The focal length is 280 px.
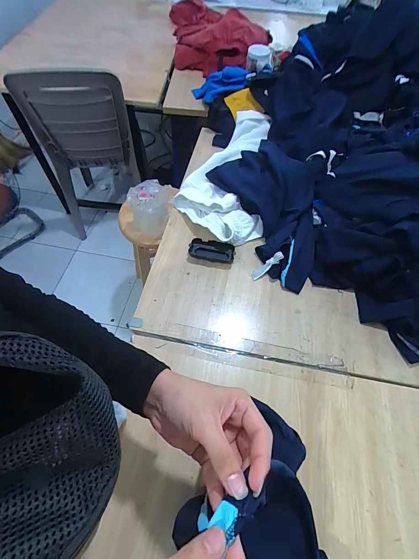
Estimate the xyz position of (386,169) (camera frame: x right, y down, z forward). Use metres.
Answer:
(0.416, -0.258, 0.660)

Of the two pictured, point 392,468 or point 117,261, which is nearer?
point 392,468

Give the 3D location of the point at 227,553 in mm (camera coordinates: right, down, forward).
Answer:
(15, 220, 226)

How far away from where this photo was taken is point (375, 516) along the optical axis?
455 mm

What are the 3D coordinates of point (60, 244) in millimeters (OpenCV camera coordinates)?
(-981, -231, 1854)

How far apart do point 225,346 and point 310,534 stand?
312 mm

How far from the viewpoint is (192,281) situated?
674mm

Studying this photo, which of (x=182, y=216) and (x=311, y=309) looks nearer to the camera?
(x=311, y=309)

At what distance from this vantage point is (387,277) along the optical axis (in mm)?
635

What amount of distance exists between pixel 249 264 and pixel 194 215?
0.203m

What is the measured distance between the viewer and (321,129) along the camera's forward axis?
90.2 centimetres

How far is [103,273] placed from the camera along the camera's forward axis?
180.8 centimetres

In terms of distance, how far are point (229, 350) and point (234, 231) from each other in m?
0.292

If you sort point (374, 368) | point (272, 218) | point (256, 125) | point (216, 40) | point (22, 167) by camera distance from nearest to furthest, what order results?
1. point (374, 368)
2. point (272, 218)
3. point (256, 125)
4. point (216, 40)
5. point (22, 167)

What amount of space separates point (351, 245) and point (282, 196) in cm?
22.2

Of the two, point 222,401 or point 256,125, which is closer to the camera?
point 222,401

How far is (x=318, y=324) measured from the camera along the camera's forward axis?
62.6cm

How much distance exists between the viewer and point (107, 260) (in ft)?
5.871

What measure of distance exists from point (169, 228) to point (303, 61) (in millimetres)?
722

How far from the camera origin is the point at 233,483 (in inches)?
9.91

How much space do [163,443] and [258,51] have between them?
1.497m

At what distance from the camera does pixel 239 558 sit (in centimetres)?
22.3

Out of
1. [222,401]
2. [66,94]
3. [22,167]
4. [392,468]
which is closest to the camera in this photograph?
[222,401]
